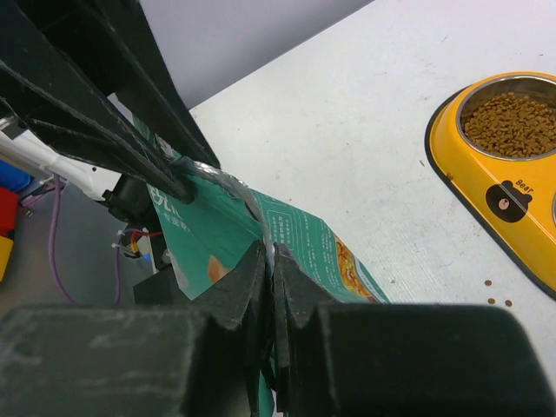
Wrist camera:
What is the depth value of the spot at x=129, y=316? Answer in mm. Approx. 33 mm.
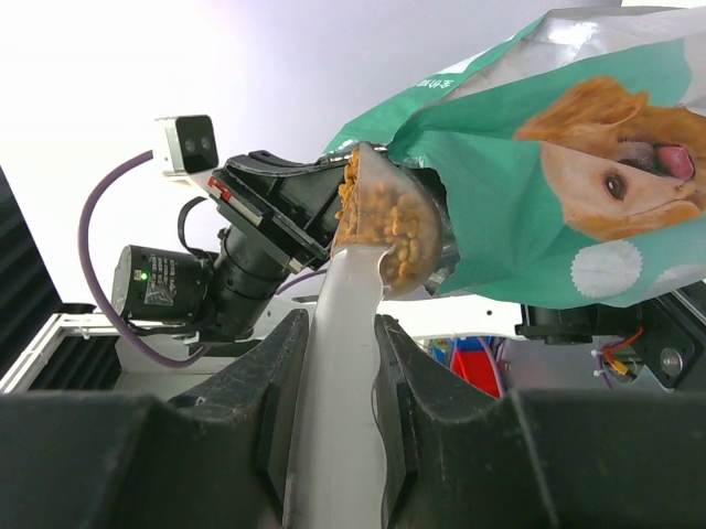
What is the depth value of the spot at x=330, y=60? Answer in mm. Approx. 623 mm.
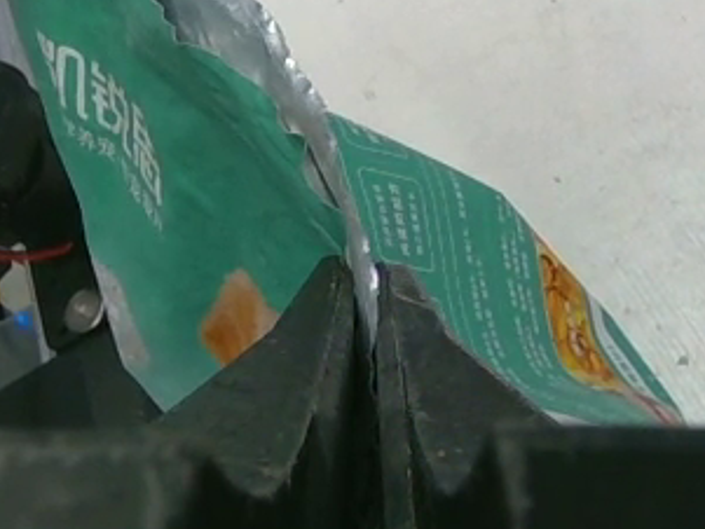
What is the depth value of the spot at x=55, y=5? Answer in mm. Approx. 226 mm.
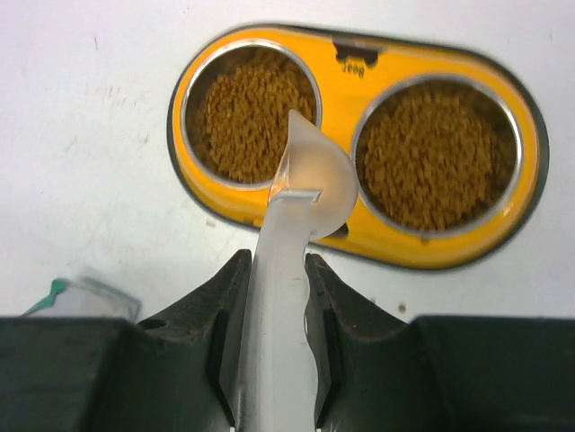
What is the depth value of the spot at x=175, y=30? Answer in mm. Approx. 393 mm.
